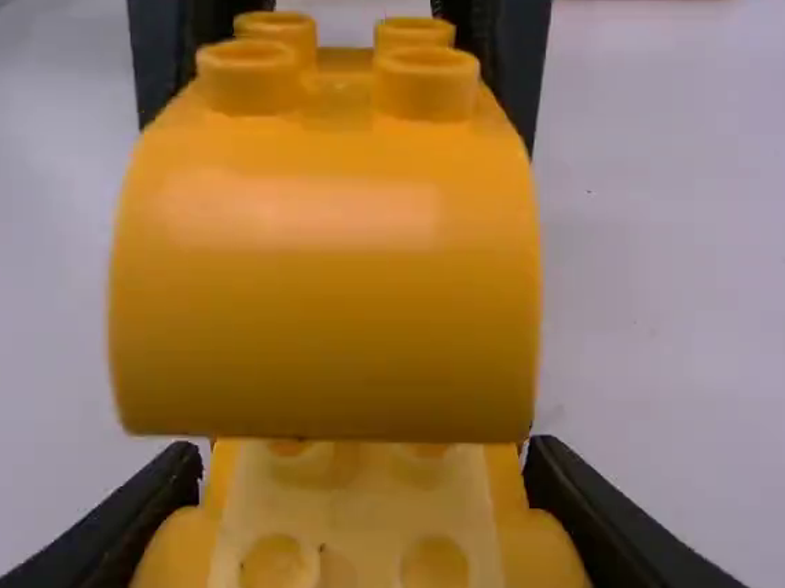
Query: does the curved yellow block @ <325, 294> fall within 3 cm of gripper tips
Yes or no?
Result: no
